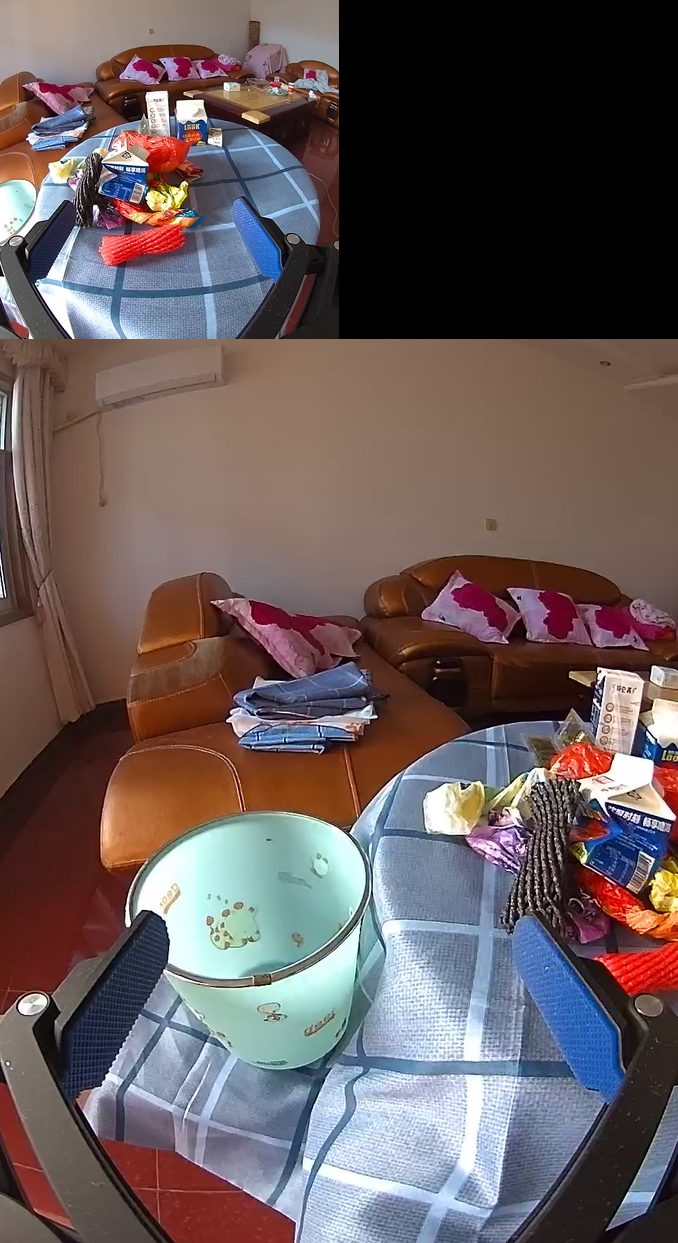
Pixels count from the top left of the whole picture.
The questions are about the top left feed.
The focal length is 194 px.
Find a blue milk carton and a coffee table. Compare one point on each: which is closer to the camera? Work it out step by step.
Blue milk carton: pixel (125, 178), depth ≈ 28.4 cm
Coffee table: pixel (252, 103), depth ≈ 126.2 cm
Depths: 28.4 < 126.2
Closer to the camera: blue milk carton
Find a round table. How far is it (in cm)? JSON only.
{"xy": [264, 178], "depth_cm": 33.9}
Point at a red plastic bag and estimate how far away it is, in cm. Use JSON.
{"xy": [163, 150], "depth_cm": 31.5}
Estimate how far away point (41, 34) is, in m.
1.983
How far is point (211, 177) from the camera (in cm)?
36.5
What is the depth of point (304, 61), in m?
2.349
